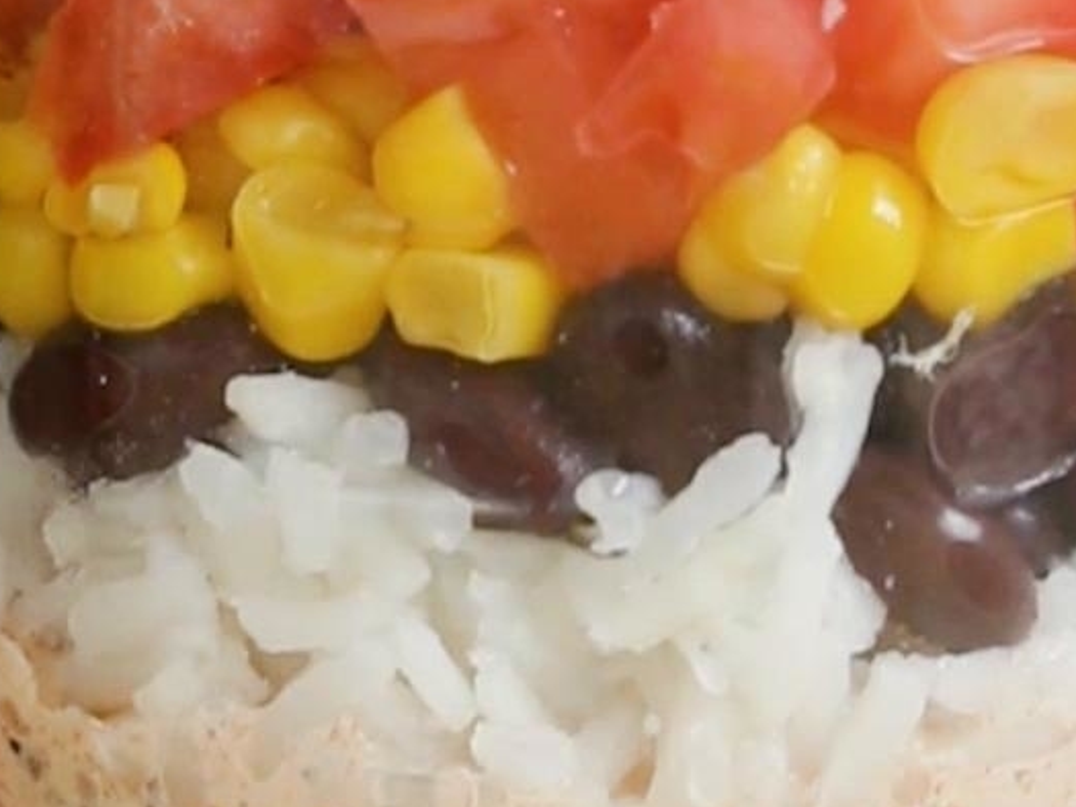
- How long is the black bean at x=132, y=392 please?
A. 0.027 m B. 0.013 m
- B
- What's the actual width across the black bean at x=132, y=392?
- 0.007 m
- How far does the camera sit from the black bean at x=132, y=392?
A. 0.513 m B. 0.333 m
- B
